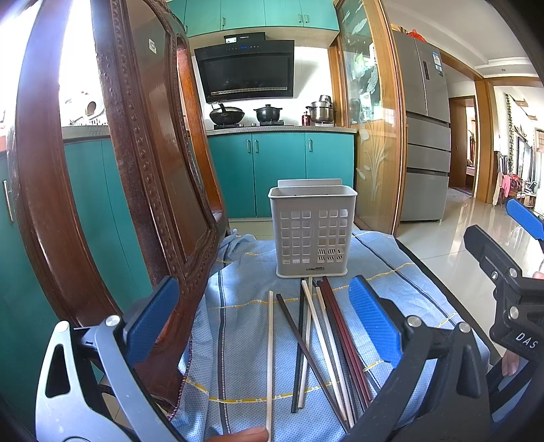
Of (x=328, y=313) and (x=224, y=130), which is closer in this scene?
(x=328, y=313)

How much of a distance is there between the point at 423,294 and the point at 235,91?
260.7 centimetres

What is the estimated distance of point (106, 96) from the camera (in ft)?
0.520

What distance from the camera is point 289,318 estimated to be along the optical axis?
0.304m

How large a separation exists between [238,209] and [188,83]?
172.9cm

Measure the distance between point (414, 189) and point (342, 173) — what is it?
768 mm

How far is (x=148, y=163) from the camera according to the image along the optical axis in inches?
8.49

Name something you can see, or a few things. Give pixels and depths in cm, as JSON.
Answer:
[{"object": "white perforated utensil holder", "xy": [312, 230], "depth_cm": 37.6}, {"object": "chopsticks", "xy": [324, 345], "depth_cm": 24.9}, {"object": "blue cloth", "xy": [244, 305], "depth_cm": 33.8}]

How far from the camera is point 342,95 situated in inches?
83.66

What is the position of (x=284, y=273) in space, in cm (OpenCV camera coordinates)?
(4.4, 11.0, 41.3)

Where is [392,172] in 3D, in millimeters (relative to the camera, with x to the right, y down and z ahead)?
(873, -318, 1191)

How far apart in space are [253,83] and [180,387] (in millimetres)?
2647

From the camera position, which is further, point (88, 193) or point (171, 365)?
point (88, 193)

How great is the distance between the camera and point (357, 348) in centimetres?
23.2

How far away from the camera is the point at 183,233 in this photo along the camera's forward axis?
0.934 ft

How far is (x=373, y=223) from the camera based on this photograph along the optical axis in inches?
59.91

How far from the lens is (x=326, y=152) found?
188.0 centimetres

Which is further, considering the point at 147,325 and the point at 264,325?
the point at 264,325
